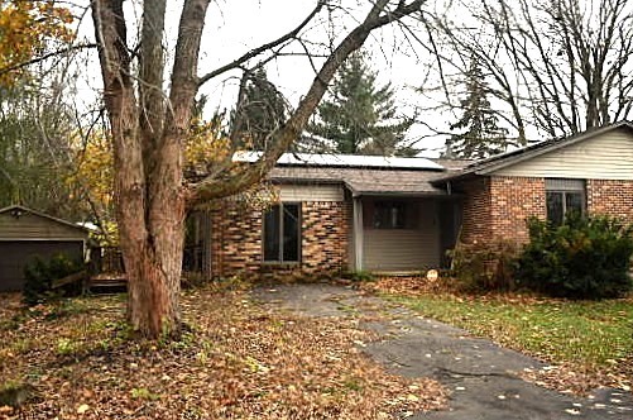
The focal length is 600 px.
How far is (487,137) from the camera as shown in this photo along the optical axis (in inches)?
1157

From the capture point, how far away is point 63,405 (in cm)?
578

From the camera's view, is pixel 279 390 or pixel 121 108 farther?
pixel 121 108

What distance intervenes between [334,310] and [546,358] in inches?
183

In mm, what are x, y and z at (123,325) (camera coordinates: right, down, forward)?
(-2471, 1477, 7740)

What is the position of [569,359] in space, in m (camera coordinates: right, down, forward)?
(3.42, 2.03, 8.04)

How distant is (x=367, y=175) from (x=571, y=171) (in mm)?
6136

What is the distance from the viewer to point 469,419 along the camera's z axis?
564 cm

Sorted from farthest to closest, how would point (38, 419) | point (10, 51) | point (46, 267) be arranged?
point (46, 267) > point (10, 51) > point (38, 419)

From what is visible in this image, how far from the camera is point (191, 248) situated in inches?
722

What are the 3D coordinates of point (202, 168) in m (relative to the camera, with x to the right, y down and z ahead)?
(-3.04, -1.10, 16.07)

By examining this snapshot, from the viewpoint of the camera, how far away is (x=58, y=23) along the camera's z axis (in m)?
8.47

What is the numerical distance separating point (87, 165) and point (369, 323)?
10337mm

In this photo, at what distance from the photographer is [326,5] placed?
761 centimetres

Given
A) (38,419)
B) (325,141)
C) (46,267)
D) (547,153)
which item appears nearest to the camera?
(38,419)

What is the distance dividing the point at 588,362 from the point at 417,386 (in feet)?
9.08

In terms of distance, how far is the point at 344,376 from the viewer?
22.5ft

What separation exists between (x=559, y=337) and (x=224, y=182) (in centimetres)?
587

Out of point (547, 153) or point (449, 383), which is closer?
point (449, 383)

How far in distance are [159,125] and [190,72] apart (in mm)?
809

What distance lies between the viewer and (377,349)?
8401 mm

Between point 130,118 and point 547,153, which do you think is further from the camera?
point 547,153

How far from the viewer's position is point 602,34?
969 inches
